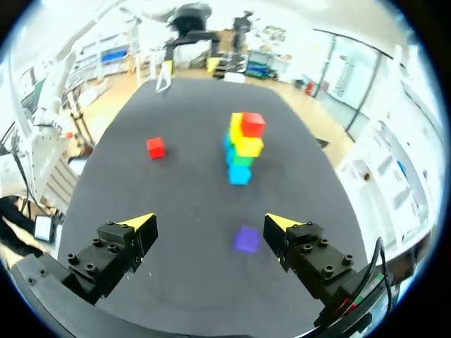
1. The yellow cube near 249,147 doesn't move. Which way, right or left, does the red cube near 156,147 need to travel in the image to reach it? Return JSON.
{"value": "right"}
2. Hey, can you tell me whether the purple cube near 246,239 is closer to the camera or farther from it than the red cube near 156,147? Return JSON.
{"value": "closer"}
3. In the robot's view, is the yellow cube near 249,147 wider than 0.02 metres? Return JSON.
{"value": true}
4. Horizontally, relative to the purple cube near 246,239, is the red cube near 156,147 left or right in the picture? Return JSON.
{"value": "left"}
